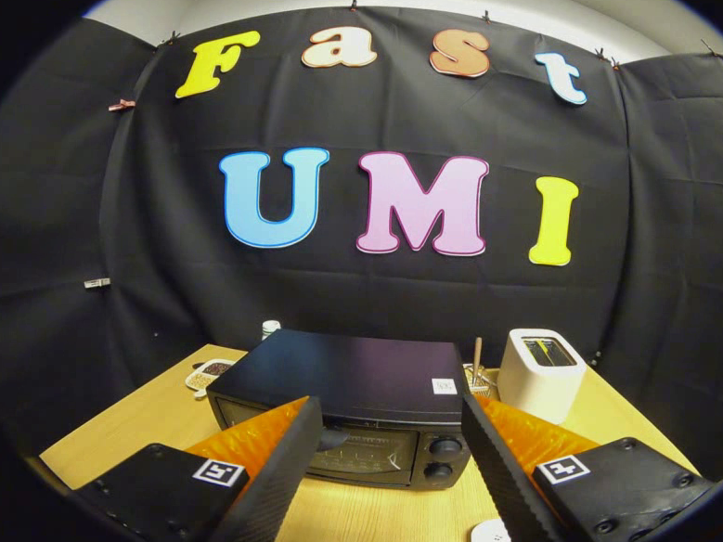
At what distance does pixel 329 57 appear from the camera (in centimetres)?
74.9

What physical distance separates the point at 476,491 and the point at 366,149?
910 mm

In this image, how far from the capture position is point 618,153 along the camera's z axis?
0.737 meters

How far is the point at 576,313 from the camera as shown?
84.5cm

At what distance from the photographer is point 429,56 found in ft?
2.430

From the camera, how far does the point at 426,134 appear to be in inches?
30.61

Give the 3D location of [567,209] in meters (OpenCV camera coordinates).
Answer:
(0.650, -0.231, 0.791)

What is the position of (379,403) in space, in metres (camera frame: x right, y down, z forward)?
(0.015, 0.159, 0.291)

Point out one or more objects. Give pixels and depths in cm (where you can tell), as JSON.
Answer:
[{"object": "white-capped bottle", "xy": [270, 329]}, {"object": "wooden table", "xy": [388, 530]}, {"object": "white slot toaster", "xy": [542, 372], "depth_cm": 41.6}, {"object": "small dish", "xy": [210, 374]}, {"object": "black toaster oven", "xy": [351, 391], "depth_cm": 31.6}, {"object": "stick holder", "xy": [478, 370]}]

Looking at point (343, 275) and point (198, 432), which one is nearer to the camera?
point (198, 432)

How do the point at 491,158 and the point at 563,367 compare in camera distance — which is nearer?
the point at 563,367

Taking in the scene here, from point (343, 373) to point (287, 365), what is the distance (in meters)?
0.078

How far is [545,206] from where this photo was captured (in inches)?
31.32

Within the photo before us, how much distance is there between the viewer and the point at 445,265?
83.7 cm

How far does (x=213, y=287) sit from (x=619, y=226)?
138.7 cm

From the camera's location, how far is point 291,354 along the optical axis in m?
0.407

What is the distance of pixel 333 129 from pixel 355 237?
36.7 cm
